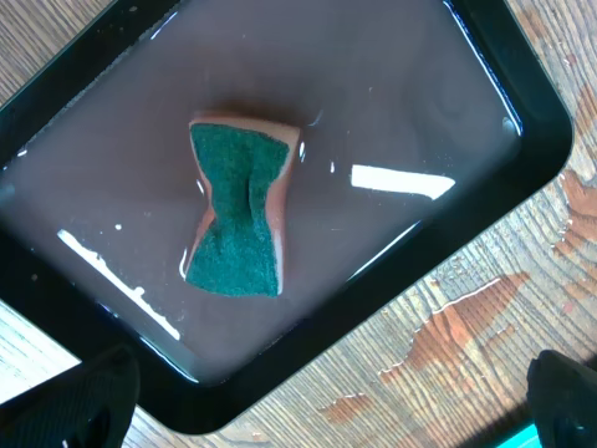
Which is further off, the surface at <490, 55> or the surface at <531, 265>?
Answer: the surface at <531, 265>
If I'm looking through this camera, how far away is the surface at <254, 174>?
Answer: ~20.5 centimeters
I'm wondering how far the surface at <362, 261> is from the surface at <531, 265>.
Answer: ~11.6 centimeters
